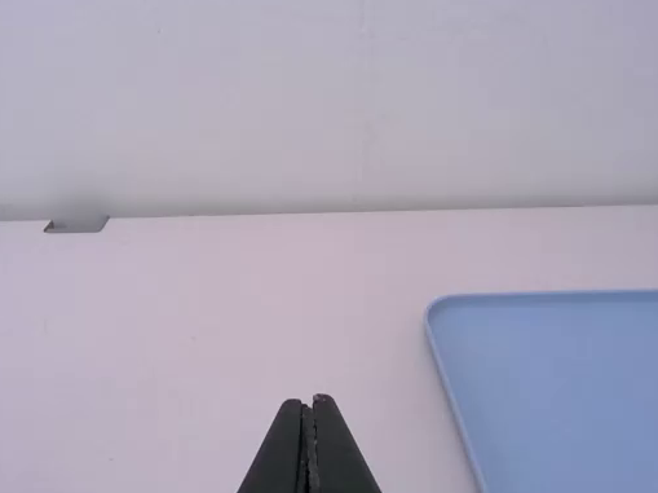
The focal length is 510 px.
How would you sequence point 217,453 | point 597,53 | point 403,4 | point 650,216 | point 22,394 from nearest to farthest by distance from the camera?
point 217,453
point 22,394
point 403,4
point 597,53
point 650,216

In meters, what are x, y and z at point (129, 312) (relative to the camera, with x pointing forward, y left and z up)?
(0.428, 0.171, -0.057)

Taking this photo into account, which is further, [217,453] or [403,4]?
[403,4]

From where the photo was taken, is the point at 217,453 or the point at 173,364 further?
the point at 173,364

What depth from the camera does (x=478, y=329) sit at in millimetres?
413

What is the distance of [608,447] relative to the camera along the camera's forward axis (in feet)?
1.052

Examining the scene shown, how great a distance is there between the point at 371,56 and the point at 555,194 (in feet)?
0.925

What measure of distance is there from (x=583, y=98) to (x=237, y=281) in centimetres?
42.0

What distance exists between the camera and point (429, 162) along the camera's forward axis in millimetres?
586

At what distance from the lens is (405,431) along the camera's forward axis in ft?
1.089

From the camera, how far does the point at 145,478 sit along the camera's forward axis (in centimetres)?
29.9

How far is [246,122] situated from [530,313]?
1.120 ft

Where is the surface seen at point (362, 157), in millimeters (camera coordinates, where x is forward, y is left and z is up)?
(578, -38, 101)

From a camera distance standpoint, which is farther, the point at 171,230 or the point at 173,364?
the point at 171,230

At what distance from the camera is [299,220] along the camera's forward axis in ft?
1.873

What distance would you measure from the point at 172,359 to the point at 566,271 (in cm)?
36.5

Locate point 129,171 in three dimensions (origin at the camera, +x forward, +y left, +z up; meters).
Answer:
(0.567, 0.228, 0.086)

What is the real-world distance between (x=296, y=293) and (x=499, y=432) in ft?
0.666

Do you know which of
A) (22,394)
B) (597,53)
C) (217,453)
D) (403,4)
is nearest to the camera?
(217,453)

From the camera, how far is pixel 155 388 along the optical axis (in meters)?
0.357

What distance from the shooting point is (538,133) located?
577mm

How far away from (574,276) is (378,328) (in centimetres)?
20.2

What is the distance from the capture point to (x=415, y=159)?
0.584m
